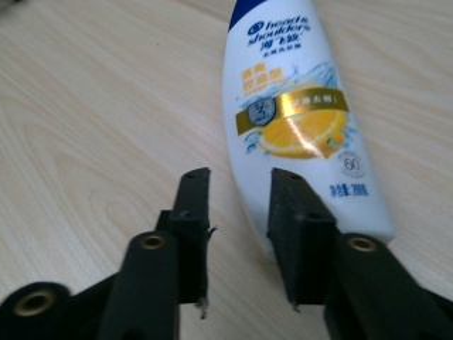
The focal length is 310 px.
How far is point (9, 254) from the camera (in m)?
0.161
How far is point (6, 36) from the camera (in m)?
0.267
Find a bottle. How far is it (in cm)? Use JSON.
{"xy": [289, 121], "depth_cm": 13.3}
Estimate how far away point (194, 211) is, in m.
0.076
